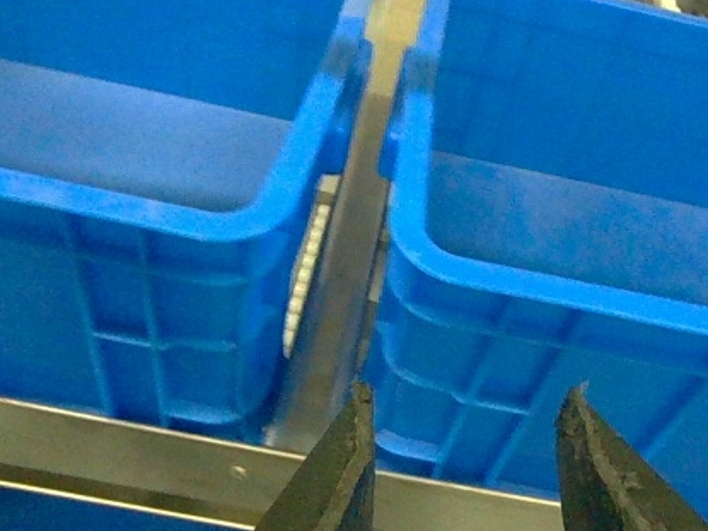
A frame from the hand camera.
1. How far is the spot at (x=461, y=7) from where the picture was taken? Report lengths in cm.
About 48.4 centimeters.
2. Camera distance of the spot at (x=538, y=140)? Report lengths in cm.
About 55.0 centimeters.
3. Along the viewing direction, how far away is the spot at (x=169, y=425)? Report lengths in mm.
About 345 millimeters.
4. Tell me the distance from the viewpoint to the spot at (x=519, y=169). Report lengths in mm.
About 570 millimeters.
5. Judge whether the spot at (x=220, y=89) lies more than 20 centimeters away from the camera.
Yes.
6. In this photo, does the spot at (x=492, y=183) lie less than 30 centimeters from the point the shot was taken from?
No.
